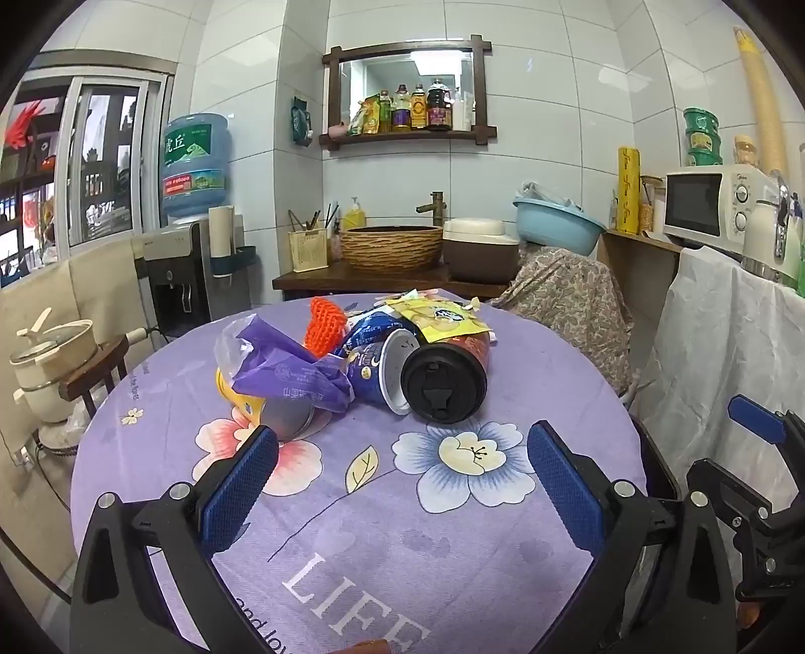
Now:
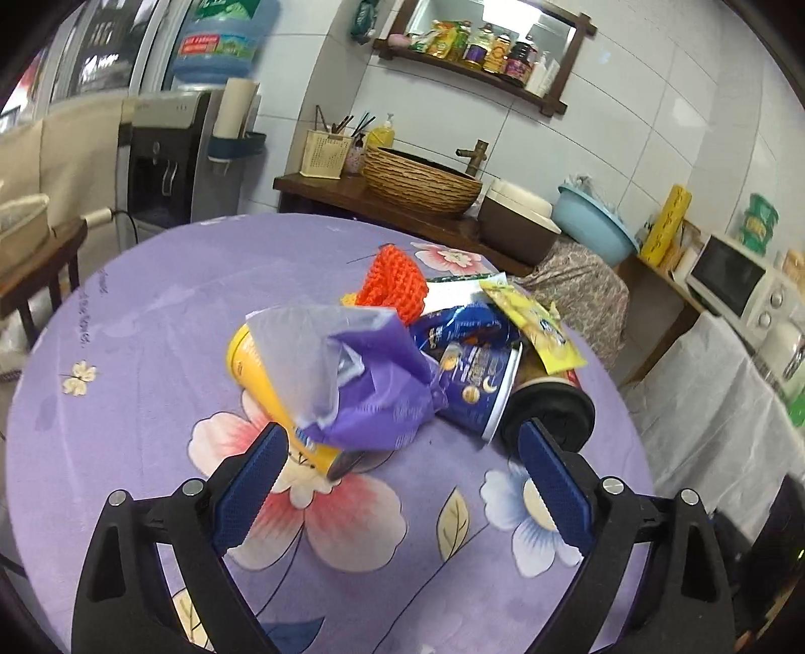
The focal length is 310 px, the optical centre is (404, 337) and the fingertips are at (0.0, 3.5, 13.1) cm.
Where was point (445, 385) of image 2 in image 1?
[350, 372]
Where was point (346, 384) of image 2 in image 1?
[245, 358]
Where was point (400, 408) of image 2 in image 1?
[281, 370]
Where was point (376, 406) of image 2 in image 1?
[261, 367]
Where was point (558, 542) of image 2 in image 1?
[474, 484]
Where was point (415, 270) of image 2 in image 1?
[332, 308]
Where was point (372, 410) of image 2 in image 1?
[258, 369]
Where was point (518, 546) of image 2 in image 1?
[425, 487]
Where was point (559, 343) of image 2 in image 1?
[451, 321]
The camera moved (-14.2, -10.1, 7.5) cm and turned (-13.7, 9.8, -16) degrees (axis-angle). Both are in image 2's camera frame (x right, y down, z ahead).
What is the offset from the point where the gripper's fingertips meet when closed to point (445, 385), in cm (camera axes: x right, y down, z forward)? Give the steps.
Same point in image 1: (350, 372)
Lens distortion: small
Without the rotation = (350, 372) rotated by (13.7, -9.8, 16) degrees = (295, 273)
Disparity in x = 295 - 445 = -150 px
Pixels from centre = 295 - 404 = -109 px
Depth = (focal length * move right - pixels from centre * move ahead) / disparity = (310 * (-14.2) - (-109) * 7.5) / (-150) = (-4402 - (-817.5)) / (-150) = -3584.5 / (-150) = 23.9 cm
Right of the camera = (x - centre x) * depth / focal length = (445 - 404) * 23.9 / 310 = 3.2 cm
Down from the camera = (y - centre y) * depth / focal length = (385 - 337) * 23.9 / 310 = 3.7 cm
From the fingertips = (right, down, depth) - fingertips = (3.2, 3.7, 23.9) - (0.0, 3.5, 13.1) = (3.2, 0.2, 10.8) cm
Is that point where the fingertips would close? no
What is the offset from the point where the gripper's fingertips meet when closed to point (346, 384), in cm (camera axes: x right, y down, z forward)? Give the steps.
Same point in image 1: (245, 358)
Lens distortion: too large to triangulate
Depth ~ 13.5 cm
Right of the camera = (x - centre x) * depth / focal length = (346 - 404) * 13.5 / 310 = -2.5 cm
Down from the camera = (y - centre y) * depth / focal length = (384 - 337) * 13.5 / 310 = 2.0 cm
From the fingertips = (right, down, depth) - fingertips = (-2.5, 2.0, 13.5) - (0.0, 3.5, 13.1) = (-2.5, -1.5, 0.4) cm
Is that point where the fingertips would close? maybe
